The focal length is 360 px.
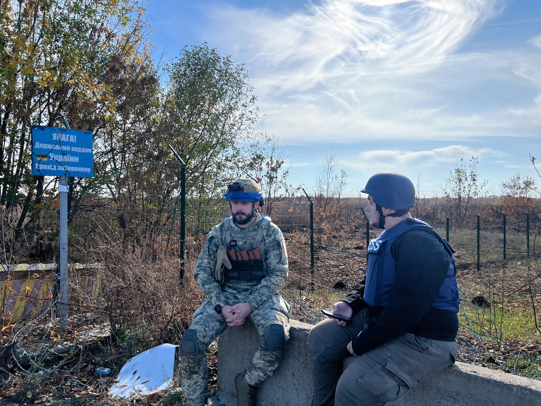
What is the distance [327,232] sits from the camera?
8750 mm

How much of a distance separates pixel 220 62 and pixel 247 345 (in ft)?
35.2

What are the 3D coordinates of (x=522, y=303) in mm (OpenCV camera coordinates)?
(4592, 1836, 6594)

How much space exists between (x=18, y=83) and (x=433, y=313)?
6.36 meters

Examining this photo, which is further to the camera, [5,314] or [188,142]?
[188,142]

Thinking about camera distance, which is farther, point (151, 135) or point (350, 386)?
point (151, 135)

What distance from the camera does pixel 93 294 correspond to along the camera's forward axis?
4.69m

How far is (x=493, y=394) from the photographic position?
180cm

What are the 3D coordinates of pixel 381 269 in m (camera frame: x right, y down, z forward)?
(0.61, 0.37, 2.00)

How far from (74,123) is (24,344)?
401cm

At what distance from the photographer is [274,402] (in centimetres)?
275

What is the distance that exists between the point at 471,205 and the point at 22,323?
23.7 m

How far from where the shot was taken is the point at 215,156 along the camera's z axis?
36.6 ft

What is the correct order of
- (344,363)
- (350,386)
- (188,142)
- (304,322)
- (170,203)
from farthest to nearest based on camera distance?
(188,142) > (170,203) > (304,322) > (344,363) > (350,386)

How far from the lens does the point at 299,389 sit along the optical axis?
8.55ft

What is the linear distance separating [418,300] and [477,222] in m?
10.5

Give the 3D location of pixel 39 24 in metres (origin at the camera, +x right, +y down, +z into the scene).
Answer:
(-3.77, -2.91, 5.91)

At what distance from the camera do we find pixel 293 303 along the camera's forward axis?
427 centimetres

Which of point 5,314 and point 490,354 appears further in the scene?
point 5,314

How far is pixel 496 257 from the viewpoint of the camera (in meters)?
11.5

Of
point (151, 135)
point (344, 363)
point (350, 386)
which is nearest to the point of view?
point (350, 386)

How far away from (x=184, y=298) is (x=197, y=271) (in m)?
1.19

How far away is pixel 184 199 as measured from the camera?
5.28 m
